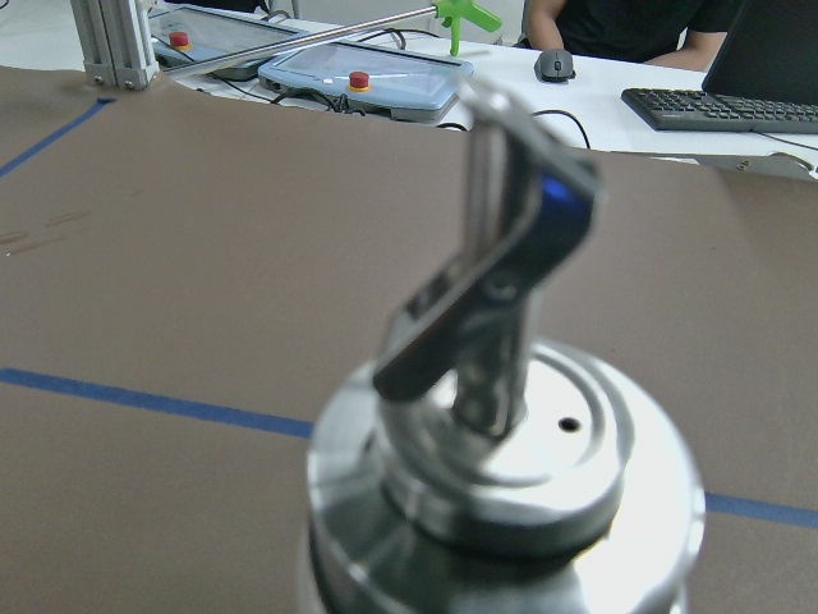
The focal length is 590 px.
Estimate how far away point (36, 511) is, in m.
0.26
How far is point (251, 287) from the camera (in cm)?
38.9
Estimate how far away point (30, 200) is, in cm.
44.5
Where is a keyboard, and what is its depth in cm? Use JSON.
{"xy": [669, 109], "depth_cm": 94.1}
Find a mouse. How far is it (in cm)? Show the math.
Location: (555, 63)
Opposite edges: (534, 65), (573, 65)
Span in the image = 573 - 534 = 39 px
Actual span ≈ 6.7 cm
Depth = focal length · actual span / span in the image = 590 · 6.7 / 39 = 101.4 cm
